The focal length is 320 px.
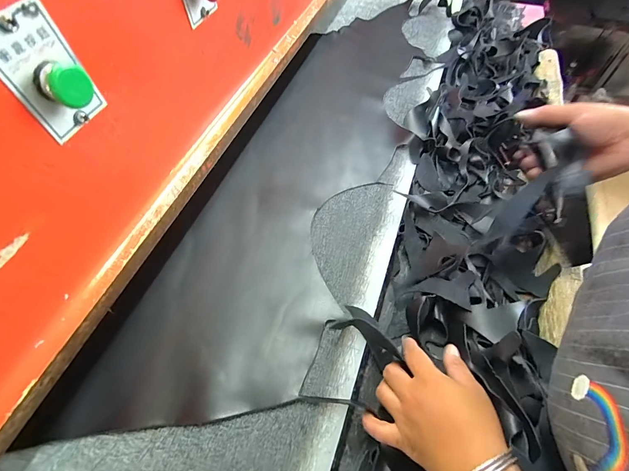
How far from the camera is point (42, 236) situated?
28.7 centimetres

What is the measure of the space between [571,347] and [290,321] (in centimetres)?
27.3

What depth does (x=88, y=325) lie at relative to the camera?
0.330 meters

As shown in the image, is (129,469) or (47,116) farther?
(129,469)

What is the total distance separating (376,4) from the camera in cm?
82.5

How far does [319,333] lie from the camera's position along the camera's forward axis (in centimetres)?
37.8

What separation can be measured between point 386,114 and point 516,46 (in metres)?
0.386

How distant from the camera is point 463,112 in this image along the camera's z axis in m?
0.559

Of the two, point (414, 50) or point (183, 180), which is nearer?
point (183, 180)

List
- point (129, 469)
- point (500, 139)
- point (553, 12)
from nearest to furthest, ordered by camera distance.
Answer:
point (129, 469), point (500, 139), point (553, 12)

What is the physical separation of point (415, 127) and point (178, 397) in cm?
53.1

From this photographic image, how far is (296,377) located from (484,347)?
21.4cm

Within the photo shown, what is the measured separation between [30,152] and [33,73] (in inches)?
2.37

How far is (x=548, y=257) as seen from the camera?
0.416 metres

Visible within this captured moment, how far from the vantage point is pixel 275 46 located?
58.3 cm

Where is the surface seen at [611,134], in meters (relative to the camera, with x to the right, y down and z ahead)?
(0.318, -0.108, 0.330)

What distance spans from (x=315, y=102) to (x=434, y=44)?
34.9 cm

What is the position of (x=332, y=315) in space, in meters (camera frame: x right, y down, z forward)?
(0.023, 0.098, 0.386)

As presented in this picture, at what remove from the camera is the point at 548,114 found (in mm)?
364

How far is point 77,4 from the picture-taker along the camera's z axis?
26.2 cm

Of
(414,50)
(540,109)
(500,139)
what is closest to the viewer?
(540,109)

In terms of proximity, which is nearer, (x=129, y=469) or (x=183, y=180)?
(x=129, y=469)

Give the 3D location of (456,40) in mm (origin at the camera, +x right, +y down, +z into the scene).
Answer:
(330, -451, 722)
